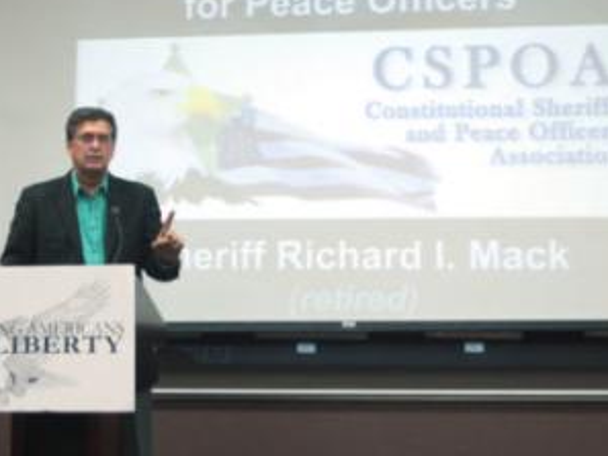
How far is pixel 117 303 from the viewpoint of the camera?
8.90 ft

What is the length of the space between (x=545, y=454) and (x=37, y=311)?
116 inches

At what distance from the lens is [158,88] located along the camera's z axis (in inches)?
200

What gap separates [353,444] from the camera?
4926mm

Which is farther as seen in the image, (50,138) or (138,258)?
(50,138)

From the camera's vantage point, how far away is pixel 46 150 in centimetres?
510

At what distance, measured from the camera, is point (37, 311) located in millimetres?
2722

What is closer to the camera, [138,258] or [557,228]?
[138,258]

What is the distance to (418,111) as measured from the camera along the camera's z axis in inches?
195

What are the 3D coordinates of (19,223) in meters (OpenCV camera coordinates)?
(-0.89, -0.01, 3.20)

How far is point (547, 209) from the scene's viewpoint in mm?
4874

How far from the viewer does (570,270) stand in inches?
190

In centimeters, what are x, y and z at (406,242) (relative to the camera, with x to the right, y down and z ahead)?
(48, 7, 491)

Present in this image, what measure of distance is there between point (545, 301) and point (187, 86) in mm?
2006

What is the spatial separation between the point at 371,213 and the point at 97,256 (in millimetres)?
1956

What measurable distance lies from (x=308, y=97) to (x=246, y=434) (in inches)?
65.4

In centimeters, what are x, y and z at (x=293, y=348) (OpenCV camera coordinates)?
(-5, 58, 499)

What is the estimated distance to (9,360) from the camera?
271 centimetres

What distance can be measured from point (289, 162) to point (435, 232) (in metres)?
0.77

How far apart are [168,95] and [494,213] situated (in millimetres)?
1681
